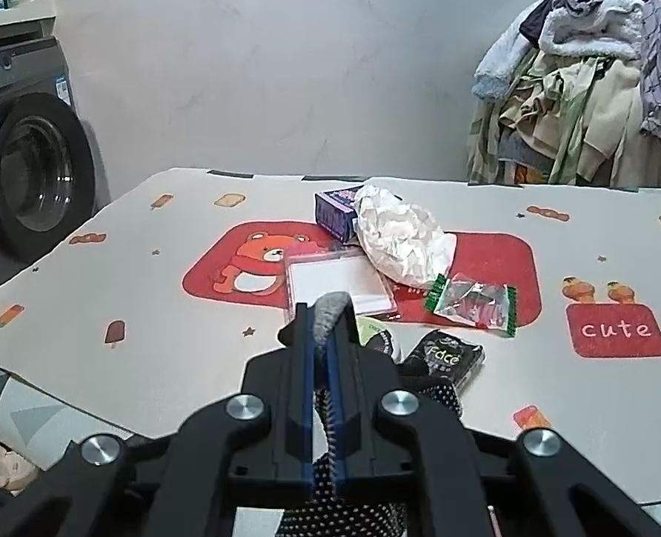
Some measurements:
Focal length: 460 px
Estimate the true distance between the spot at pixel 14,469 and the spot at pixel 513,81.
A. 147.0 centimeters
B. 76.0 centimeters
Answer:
A.
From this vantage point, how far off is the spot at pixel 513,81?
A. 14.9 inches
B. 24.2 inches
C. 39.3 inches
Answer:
C.
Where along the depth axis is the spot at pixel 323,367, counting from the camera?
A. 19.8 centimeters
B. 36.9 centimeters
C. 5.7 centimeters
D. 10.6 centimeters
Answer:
D.
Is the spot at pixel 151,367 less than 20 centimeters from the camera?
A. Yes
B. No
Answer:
B.
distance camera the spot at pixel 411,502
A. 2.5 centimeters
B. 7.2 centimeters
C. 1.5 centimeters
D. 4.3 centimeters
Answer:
B.
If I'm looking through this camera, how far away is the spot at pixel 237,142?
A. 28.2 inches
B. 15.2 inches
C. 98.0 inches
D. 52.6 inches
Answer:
D.
